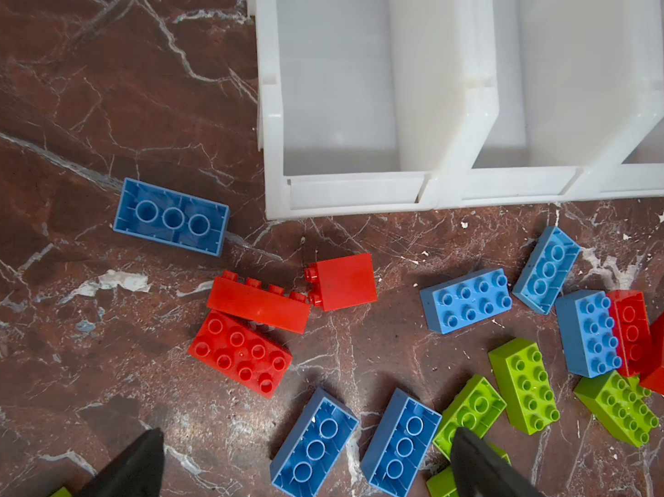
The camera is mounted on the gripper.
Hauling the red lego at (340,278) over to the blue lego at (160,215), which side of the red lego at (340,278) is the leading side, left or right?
left

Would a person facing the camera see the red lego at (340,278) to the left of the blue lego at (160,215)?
yes

